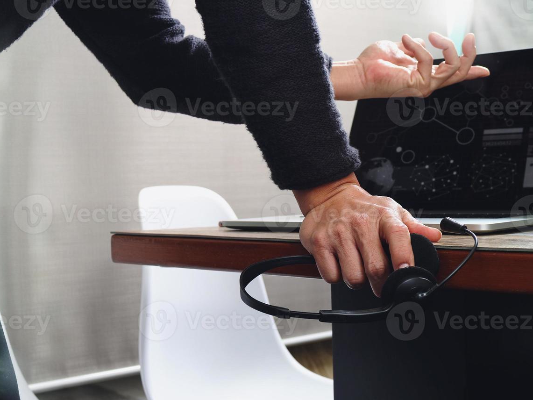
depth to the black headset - 0.73 m
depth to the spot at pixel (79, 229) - 2.28 m
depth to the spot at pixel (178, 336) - 1.61 m
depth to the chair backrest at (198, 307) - 1.69 m
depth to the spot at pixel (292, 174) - 0.83 m
